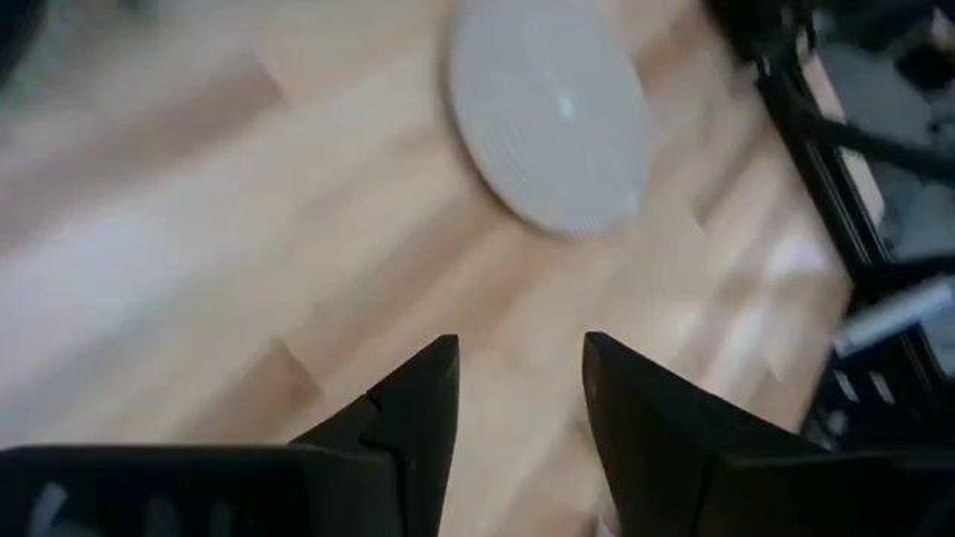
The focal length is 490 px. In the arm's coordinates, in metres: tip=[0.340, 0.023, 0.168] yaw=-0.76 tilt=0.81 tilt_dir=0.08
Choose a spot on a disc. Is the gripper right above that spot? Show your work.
Disc: pixel (551, 111)
Spot straight below the gripper: (308, 372)
Offset right in the picture ≈ 0.157 m
Offset up in the picture ≈ 0.192 m
Picture right, in the arm's axes = (cos(yaw), sin(yaw)) = (cos(-0.76), sin(-0.76)) = (0.725, -0.689)
Picture up, in the arm's axes = (-sin(yaw), cos(yaw)) = (0.689, 0.725)
Move = offset right × picture right + offset up × picture up = 0.157 × (0.725, -0.689) + 0.192 × (0.689, 0.725) = (0.246, 0.031) m
Goal = tip + move = (0.340, 0.023) + (0.246, 0.031) = (0.586, 0.054) m
Distance to move = √(0.246² + 0.031²) = 0.248 m
Lined up (within 0.02 m)? 0.248 ≥ 0.02, so no
